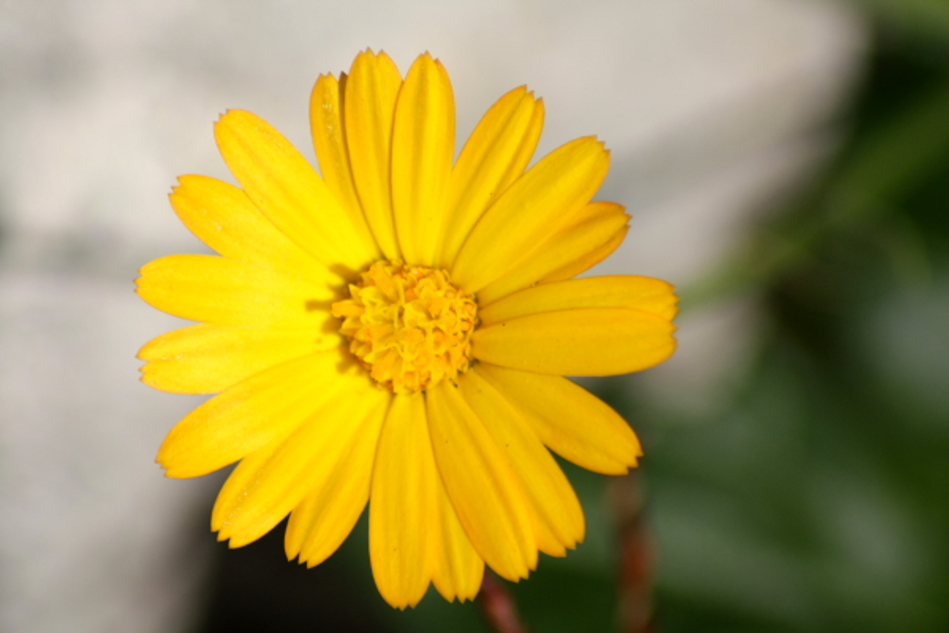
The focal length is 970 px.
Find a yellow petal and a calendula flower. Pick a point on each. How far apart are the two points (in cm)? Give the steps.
Yellow petal: pixel (423, 159), depth ~ 7.0 cm
Calendula flower: pixel (404, 331), depth ~ 7.7 cm
Offset across the image ~ 1.3 cm
Depth offset = 7.7 - 7.0 = 0.7 cm
Straight-line distance = sqrt(offset across the image**2 + depth offset**2) = sqrt(1.3**2 + 0.7**2) = 1.5 cm
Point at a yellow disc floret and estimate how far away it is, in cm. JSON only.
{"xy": [408, 325], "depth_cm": 7.7}
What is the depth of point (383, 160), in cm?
7.1
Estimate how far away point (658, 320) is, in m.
0.065
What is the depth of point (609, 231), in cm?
6.6
